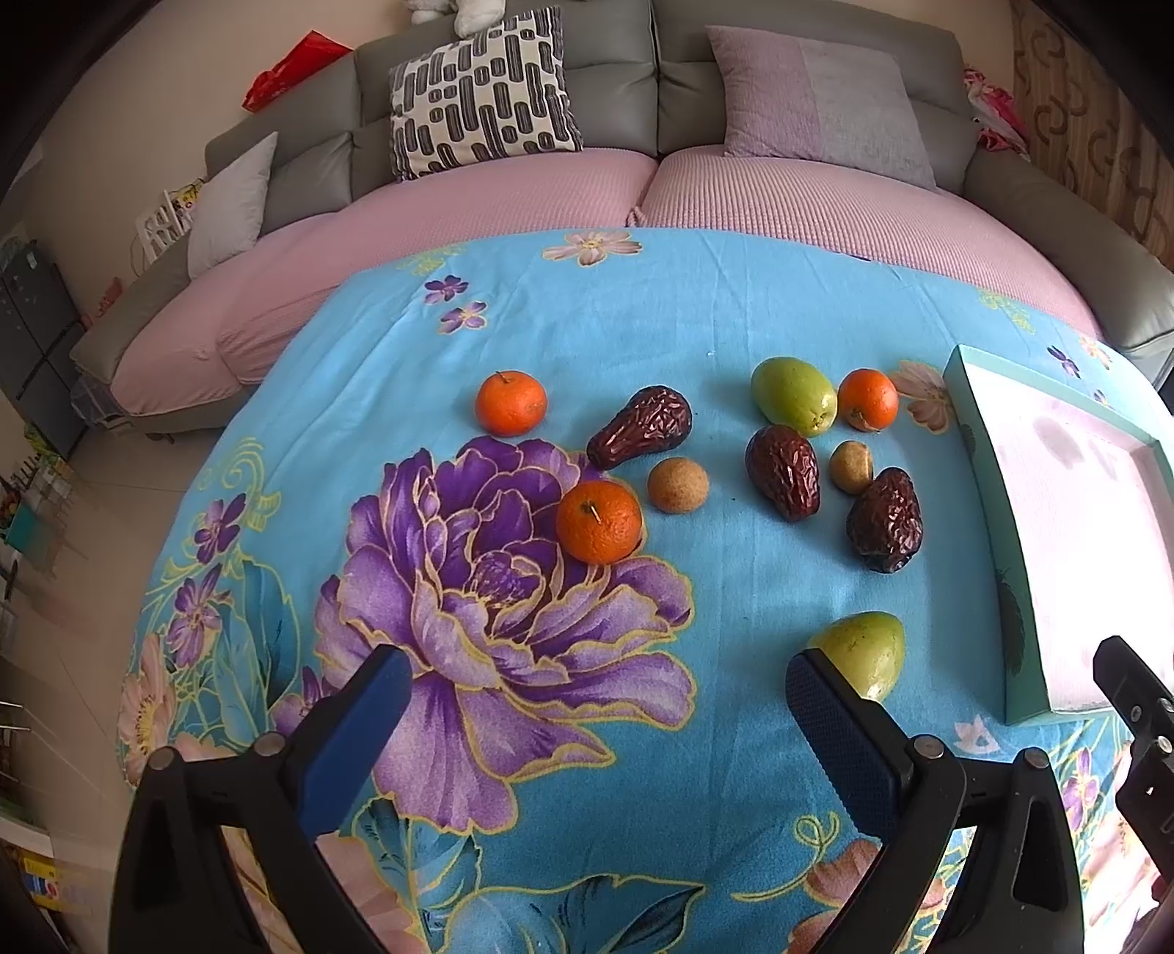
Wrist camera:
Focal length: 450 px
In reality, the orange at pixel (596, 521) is 36 millimetres wide.
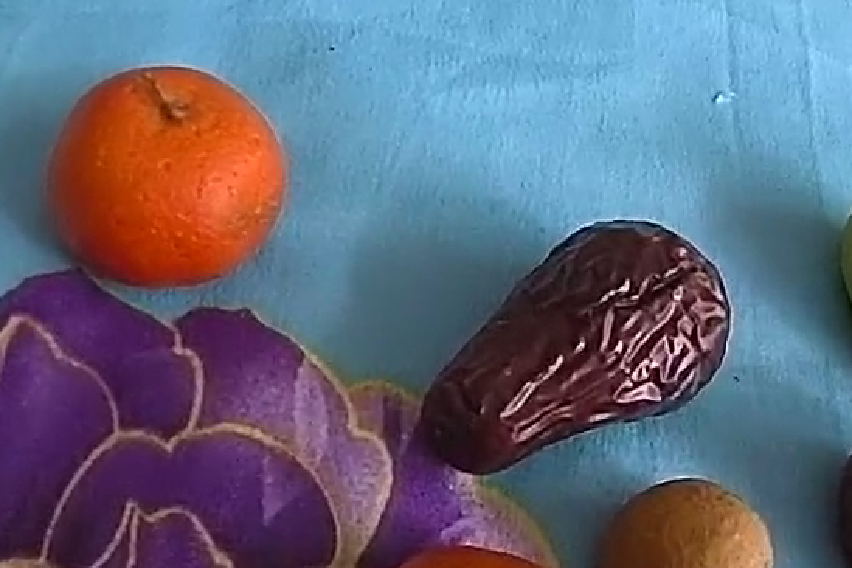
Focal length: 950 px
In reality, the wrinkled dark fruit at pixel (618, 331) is 28 millimetres wide.
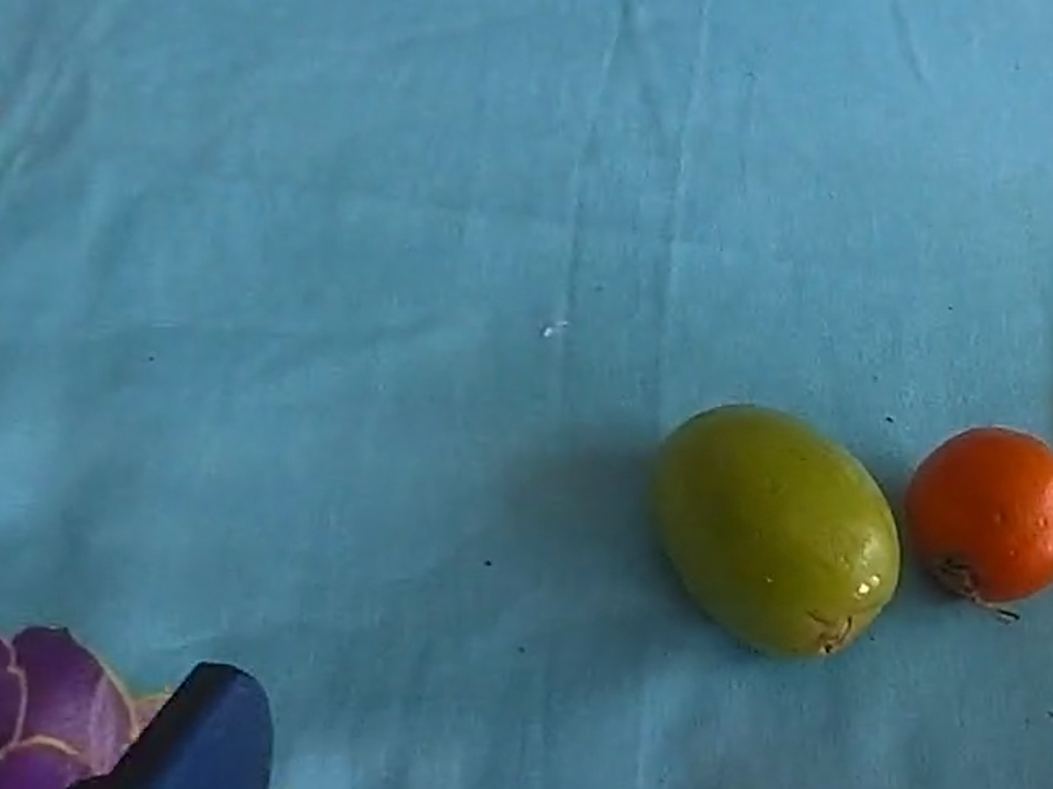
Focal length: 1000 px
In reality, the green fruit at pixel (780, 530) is 50 millimetres wide.
